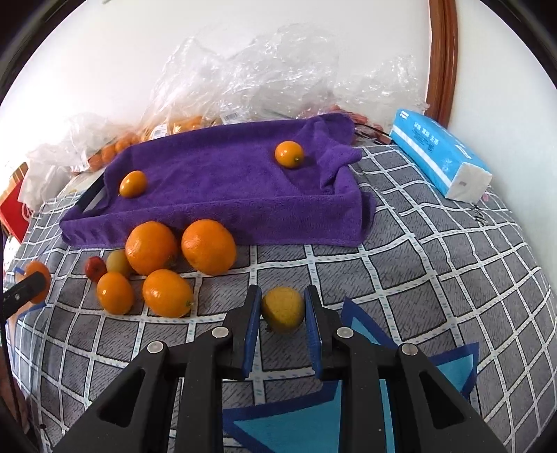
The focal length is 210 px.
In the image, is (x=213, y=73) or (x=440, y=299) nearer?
(x=440, y=299)

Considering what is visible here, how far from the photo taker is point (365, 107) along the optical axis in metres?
0.335

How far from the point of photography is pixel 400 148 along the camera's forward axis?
269mm

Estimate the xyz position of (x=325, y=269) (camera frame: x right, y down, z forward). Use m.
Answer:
(0.030, 0.023, 0.149)

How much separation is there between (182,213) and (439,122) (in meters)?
0.607

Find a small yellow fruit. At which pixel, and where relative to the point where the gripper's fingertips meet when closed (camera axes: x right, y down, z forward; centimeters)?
(283, 309), offset (-0.1, -0.1, -2.9)

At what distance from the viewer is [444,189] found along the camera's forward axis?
19.2 cm

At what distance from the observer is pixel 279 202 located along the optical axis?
147 millimetres

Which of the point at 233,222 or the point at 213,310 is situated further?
the point at 233,222

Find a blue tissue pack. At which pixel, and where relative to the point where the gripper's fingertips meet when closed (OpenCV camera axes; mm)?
(440, 157), offset (184, -130, 59)

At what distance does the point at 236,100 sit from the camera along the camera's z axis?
0.302 metres

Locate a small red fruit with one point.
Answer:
[95,268]

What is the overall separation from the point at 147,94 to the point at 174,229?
45.3cm

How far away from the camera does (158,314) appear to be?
4.50 inches

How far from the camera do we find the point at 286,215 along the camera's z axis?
15.0 cm

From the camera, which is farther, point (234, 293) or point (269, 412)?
point (234, 293)

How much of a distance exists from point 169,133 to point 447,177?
44.4 centimetres

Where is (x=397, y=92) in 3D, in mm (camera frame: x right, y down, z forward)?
(218, -277, 296)

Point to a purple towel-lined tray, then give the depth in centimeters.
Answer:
(223,206), 14.7 centimeters

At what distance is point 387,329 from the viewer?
11.2 centimetres

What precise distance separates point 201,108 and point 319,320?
425mm
